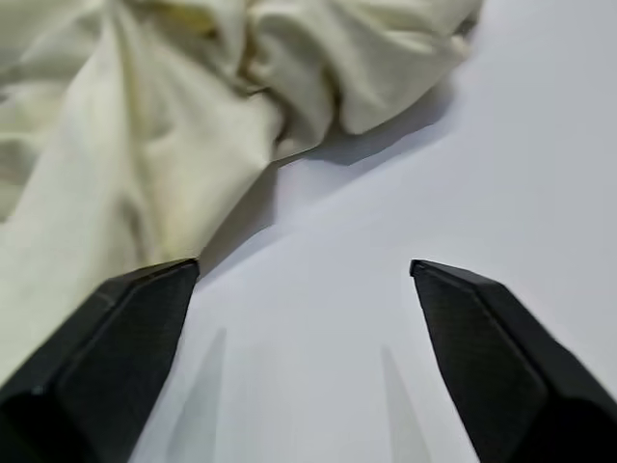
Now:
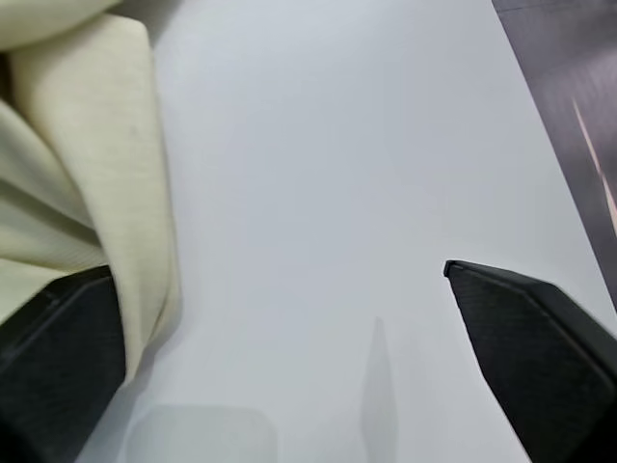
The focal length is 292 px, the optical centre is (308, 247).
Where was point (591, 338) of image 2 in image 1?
on the gripper
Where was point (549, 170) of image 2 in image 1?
out of view
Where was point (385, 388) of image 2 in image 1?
out of view
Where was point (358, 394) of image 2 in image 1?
out of view
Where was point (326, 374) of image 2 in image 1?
out of view
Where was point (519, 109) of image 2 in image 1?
out of view
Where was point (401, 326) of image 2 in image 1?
out of view
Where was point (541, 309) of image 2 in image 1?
on the gripper
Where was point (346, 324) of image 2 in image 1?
out of view
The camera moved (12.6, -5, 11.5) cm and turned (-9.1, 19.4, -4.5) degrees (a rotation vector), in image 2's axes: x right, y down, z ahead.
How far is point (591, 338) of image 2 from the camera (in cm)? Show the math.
Match in image 1: it moves with the camera, so can't triangulate
Depth by eye ≈ 5.2 cm
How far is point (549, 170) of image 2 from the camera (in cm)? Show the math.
Match in image 1: out of view, so can't triangulate
Depth by eye ≈ 23.2 cm
